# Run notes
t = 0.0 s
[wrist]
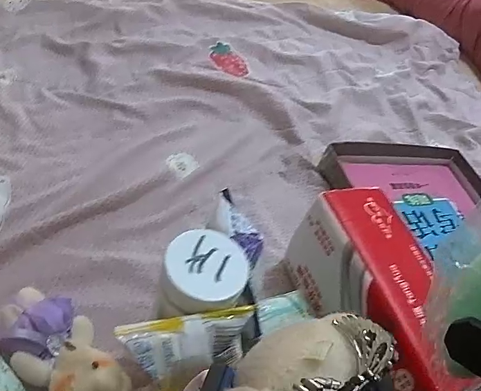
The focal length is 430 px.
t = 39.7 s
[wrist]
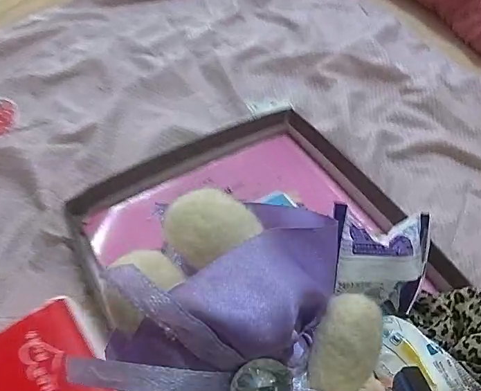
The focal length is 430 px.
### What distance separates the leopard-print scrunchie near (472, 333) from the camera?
24.7 cm

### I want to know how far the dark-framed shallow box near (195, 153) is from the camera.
37.5 cm

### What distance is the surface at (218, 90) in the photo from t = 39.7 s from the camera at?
45.9 cm

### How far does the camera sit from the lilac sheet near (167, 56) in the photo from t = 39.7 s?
50.1 cm

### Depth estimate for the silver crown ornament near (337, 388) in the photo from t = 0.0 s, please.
9.3 cm

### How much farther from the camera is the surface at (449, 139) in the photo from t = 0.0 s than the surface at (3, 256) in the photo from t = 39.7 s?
27.6 cm

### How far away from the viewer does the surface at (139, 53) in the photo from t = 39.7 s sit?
50.6 cm

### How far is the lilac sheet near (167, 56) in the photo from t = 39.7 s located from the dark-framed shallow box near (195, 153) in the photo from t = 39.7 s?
19.2 cm

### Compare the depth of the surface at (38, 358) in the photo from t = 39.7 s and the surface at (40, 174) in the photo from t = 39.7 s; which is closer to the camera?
The surface at (38, 358) in the photo from t = 39.7 s

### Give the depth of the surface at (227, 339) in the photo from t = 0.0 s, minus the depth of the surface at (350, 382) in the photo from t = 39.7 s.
13.5 cm

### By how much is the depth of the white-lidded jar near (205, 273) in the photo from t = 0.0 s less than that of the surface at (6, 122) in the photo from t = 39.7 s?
20.6 cm

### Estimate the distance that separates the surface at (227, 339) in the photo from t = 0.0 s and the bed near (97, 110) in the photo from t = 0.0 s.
33.5 cm

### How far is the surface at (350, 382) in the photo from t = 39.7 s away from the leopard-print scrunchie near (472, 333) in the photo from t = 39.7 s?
20.9 cm

